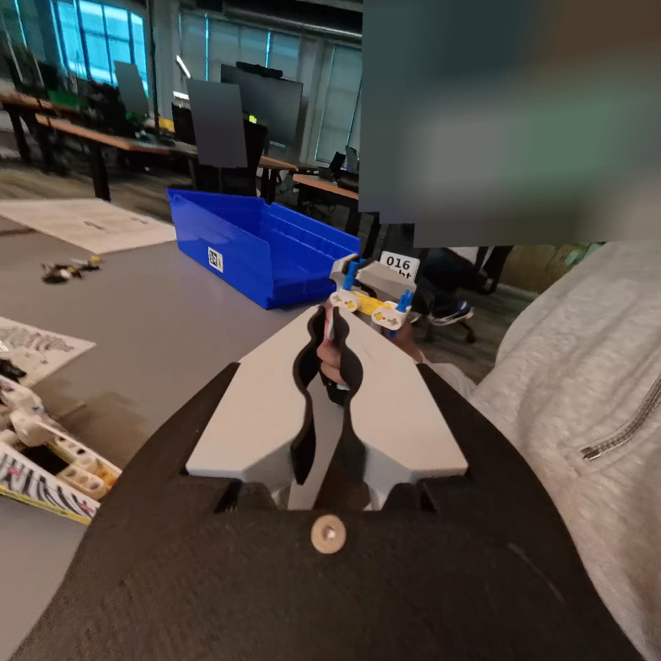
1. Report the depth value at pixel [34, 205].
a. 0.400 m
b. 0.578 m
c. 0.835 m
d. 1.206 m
b
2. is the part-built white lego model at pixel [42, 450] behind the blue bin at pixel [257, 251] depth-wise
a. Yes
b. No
b
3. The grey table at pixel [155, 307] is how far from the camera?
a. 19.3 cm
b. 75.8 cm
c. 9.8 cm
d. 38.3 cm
d
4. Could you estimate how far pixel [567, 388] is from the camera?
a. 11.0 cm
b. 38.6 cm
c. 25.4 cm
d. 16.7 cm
d
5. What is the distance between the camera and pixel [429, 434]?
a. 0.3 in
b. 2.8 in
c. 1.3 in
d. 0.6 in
b
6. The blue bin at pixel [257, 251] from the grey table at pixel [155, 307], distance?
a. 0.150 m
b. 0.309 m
a
